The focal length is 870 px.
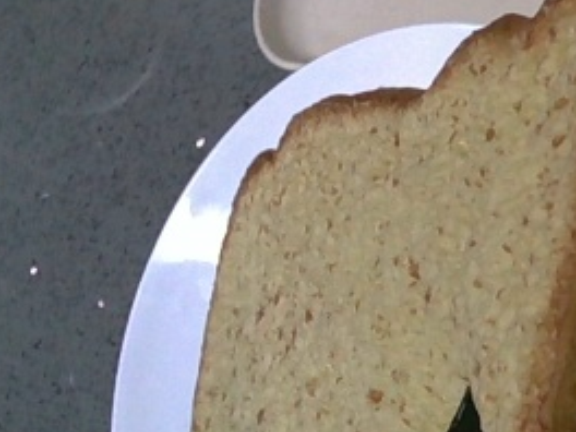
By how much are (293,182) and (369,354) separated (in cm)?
5.3

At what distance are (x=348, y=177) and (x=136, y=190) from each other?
0.266m

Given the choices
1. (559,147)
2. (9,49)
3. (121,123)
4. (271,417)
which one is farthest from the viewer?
(9,49)

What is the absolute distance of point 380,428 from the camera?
121mm

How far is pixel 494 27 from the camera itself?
0.105 meters

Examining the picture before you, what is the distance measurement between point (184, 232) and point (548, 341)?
24.9 cm

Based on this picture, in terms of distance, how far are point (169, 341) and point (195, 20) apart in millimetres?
159

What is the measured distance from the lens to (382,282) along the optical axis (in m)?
0.127

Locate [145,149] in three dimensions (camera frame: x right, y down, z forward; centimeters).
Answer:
(-6.3, -3.0, 40.5)

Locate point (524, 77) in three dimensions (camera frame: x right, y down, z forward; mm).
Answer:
(26, -15, 93)

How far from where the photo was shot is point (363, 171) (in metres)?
0.142

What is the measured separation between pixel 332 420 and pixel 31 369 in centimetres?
32.4

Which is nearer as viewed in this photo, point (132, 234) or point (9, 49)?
point (132, 234)

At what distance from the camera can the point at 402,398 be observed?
0.380ft

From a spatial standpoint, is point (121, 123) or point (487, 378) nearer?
point (487, 378)

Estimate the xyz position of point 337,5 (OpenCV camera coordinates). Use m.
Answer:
(0.019, -0.081, 0.336)

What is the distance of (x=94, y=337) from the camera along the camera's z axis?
39.9cm

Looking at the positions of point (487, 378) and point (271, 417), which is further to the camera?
point (271, 417)

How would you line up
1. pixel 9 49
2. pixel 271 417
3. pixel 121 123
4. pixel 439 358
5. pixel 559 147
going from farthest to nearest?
pixel 9 49 → pixel 121 123 → pixel 271 417 → pixel 439 358 → pixel 559 147

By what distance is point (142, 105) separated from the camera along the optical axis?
0.415m

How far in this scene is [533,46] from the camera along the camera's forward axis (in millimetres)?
92

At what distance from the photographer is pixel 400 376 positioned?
0.386ft
